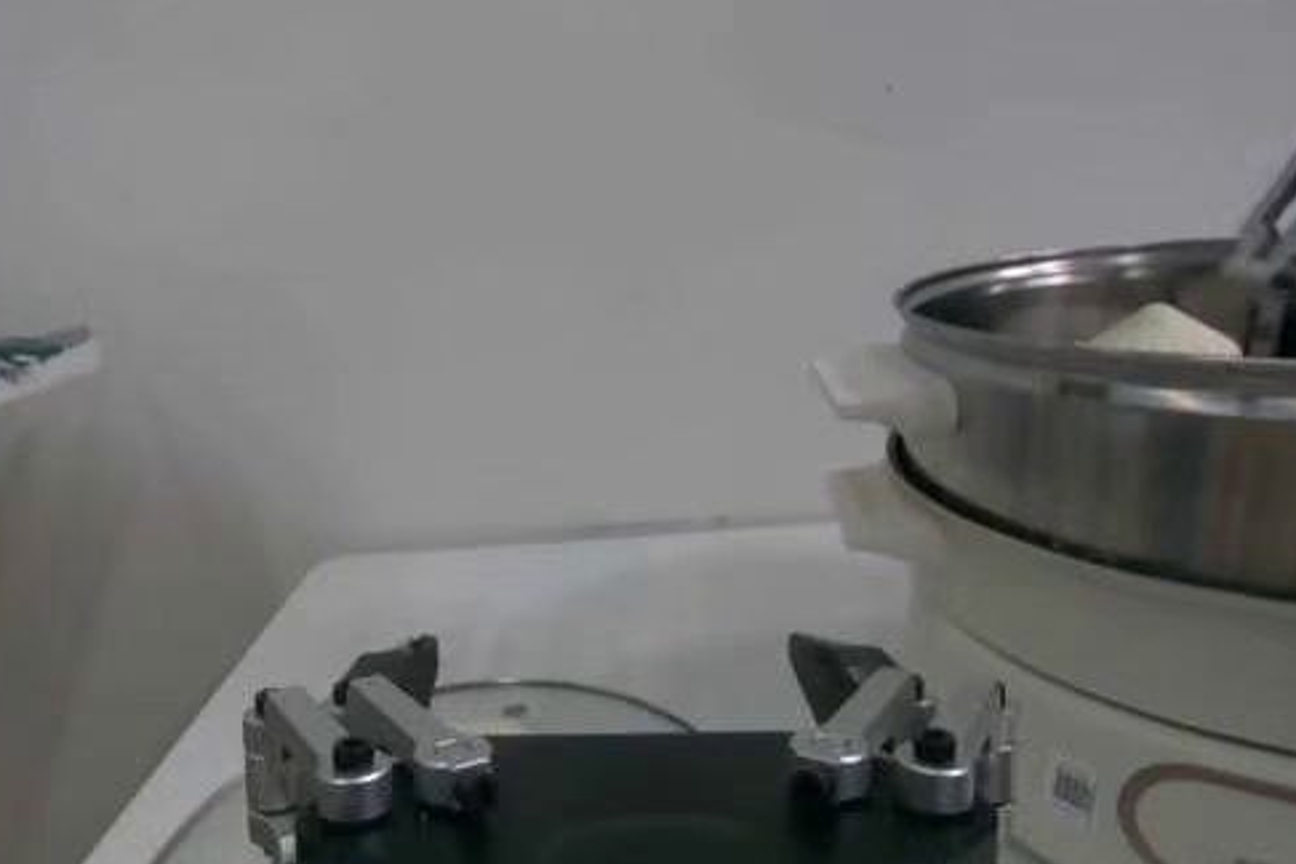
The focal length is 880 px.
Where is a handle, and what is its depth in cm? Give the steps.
Position in the image: (886, 390)
Endpoints: (822, 390), (953, 390)
Size in the image = 953 - 822 = 131 px
Real size ≈ 5.1 cm
Distance = focal length · real size / size in the image = 880 · 5.1 / 131 = 34.3 cm
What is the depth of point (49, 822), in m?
0.86
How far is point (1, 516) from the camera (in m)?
0.77
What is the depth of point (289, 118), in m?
0.65
